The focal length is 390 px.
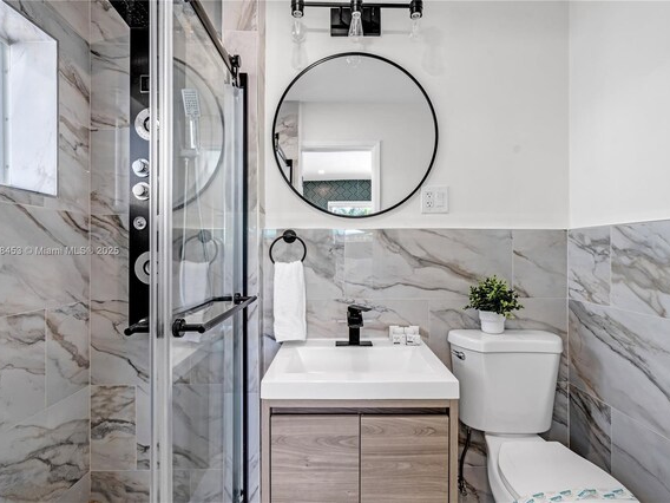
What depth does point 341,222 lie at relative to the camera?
170 cm

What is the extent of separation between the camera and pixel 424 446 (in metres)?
1.19

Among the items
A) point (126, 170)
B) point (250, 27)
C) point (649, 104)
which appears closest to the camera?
point (126, 170)

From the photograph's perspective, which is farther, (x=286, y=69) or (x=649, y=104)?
(x=286, y=69)

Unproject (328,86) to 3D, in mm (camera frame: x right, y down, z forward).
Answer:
(-27, -710, 1686)

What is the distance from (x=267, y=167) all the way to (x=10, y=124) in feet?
3.46

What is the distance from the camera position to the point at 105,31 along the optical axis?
1.01 meters

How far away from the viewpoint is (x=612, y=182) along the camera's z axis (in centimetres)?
141

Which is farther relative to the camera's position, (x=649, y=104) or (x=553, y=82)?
(x=553, y=82)

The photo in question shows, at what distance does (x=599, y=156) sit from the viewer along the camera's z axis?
1.48 metres

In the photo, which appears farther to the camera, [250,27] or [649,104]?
[250,27]

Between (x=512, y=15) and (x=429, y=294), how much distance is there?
1.27m

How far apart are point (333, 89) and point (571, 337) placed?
1.47 metres

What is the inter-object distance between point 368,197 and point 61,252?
3.64 feet

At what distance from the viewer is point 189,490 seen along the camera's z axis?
0.99 meters

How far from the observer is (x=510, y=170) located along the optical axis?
1.69 m

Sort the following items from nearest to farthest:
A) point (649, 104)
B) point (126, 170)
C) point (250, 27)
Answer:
point (126, 170) < point (649, 104) < point (250, 27)

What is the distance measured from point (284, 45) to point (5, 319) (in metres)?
1.44

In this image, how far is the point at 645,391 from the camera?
1.21 meters

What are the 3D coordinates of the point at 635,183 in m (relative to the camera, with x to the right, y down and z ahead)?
(1.02, -0.23, 1.29)

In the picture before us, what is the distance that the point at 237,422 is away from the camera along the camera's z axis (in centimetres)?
142

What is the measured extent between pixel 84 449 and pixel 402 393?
3.01 ft

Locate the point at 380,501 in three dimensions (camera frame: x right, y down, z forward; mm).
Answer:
(141, 770, 1199)
